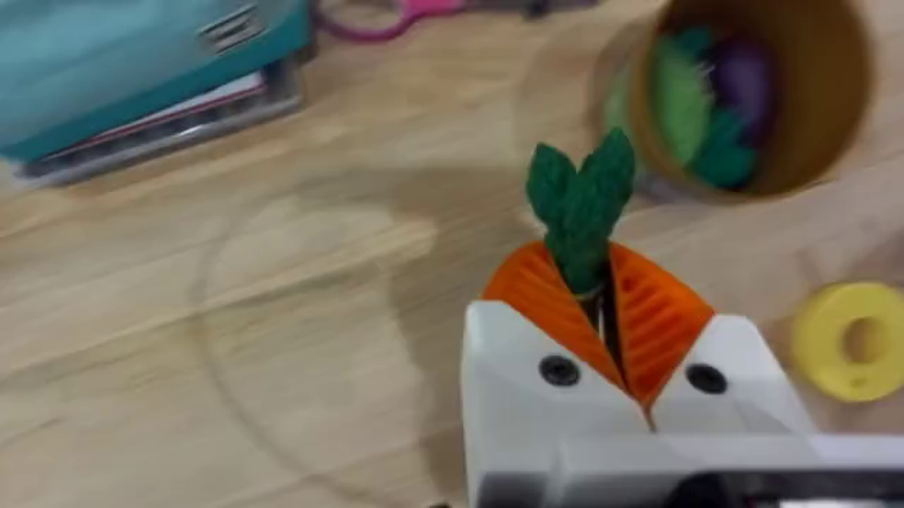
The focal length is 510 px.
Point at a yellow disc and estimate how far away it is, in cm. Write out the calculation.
Location: (862, 304)
Endpoints: (848, 284), (848, 400)
Size in the image = 400 - 284 = 116 px
Real size ≈ 8.7 cm
Distance = focal length × real size / size in the image = 510 × 8.7 / 116 = 38.2 cm
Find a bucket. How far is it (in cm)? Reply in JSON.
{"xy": [808, 30], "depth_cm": 32.5}
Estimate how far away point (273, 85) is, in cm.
38.3
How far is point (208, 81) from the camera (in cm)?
35.6
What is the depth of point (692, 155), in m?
0.35
